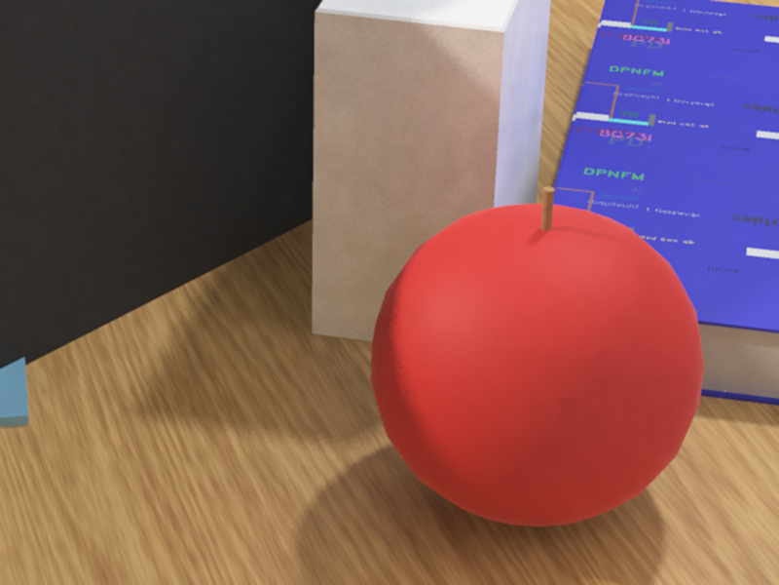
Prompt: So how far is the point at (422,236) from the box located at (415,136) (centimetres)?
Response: 2.9

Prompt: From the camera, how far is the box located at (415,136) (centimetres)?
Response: 53.1

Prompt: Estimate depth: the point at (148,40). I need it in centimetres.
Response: 54.4

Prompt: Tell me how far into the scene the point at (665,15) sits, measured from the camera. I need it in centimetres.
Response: 71.9

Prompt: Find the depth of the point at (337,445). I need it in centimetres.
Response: 52.2

